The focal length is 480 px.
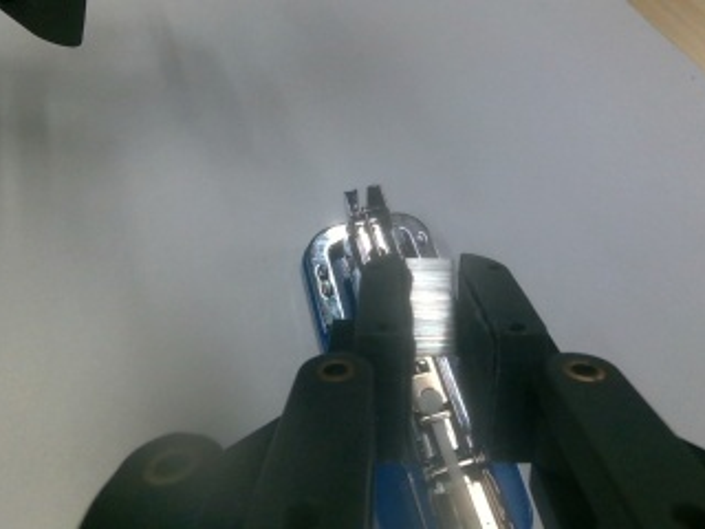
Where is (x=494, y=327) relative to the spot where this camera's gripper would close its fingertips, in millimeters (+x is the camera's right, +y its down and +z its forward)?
(6, 4, -37)

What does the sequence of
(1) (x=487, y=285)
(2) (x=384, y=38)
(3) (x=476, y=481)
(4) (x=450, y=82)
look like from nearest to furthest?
(1) (x=487, y=285)
(3) (x=476, y=481)
(4) (x=450, y=82)
(2) (x=384, y=38)

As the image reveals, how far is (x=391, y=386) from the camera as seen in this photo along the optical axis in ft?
0.255

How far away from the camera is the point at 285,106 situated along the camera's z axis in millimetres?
274

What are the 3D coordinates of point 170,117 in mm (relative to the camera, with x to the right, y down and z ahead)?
(-101, -82, 274)

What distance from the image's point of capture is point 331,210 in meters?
0.231

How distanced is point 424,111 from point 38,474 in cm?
23.8

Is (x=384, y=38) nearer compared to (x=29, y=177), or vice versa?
(x=29, y=177)

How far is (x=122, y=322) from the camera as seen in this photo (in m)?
0.205

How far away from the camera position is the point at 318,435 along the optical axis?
57 mm

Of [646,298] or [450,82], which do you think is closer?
[646,298]

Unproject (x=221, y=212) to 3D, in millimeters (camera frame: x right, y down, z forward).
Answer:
(-62, -25, 234)

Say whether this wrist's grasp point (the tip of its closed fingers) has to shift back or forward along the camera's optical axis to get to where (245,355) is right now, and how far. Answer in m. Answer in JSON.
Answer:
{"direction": "forward", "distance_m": 0.082}

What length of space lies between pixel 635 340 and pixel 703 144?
132 mm

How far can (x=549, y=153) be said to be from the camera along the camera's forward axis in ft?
0.801

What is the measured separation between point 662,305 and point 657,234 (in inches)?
1.50

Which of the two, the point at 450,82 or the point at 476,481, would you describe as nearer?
the point at 476,481

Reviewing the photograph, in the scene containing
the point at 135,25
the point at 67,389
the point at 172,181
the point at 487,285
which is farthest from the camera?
the point at 135,25

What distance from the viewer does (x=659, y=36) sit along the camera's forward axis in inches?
11.62

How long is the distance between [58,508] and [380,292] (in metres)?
0.149

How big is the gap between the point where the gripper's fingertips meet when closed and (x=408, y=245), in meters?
0.082

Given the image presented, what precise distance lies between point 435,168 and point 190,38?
0.191 metres

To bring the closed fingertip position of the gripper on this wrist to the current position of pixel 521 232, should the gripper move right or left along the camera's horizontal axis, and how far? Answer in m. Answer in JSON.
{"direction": "right", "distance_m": 0.061}

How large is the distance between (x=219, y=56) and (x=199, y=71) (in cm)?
1.8

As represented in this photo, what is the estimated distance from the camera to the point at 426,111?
0.267 metres

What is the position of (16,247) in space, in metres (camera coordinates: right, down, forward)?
(-0.153, -0.008, 0.230)

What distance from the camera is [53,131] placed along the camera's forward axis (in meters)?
0.273
